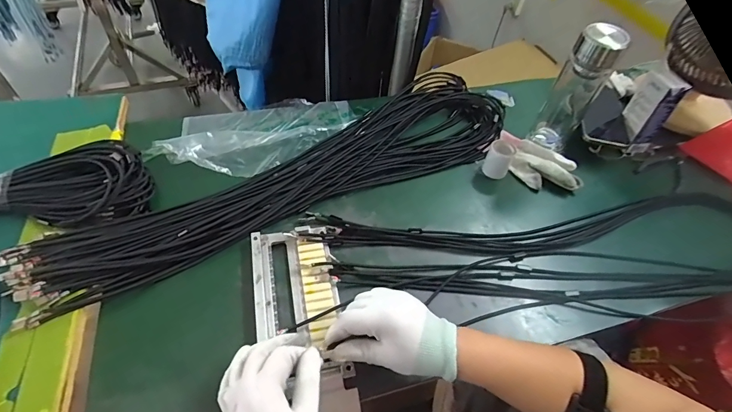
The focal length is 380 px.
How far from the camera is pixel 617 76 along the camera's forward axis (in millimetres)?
789

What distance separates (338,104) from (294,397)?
51.4 cm

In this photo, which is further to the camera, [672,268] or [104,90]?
[104,90]

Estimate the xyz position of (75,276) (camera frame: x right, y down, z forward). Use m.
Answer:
(-0.334, 0.081, 0.439)

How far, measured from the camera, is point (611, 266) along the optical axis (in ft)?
1.78

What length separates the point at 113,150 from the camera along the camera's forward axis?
1.732 ft

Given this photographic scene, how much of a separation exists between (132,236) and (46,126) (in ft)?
0.81

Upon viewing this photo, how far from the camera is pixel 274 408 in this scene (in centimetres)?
31.5

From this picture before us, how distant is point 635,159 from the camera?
68.6 cm

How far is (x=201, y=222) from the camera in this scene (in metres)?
0.51

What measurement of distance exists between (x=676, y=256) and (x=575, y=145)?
0.726ft

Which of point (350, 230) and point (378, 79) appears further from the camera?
point (378, 79)

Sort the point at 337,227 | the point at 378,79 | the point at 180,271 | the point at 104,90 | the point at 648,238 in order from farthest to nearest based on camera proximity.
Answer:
1. the point at 104,90
2. the point at 378,79
3. the point at 648,238
4. the point at 337,227
5. the point at 180,271

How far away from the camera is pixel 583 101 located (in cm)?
61.3

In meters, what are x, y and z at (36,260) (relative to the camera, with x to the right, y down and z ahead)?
(-0.378, 0.062, 0.439)

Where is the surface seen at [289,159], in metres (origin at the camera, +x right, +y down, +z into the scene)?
(-0.123, -0.074, 0.612)

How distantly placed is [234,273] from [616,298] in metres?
0.50

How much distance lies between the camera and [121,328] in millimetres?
427

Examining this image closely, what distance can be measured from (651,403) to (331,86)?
0.74 metres

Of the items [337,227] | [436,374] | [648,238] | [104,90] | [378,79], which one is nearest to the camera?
[436,374]

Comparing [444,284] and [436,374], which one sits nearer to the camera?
[436,374]

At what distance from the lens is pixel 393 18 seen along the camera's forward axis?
640 millimetres

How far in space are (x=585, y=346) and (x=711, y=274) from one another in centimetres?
26.8
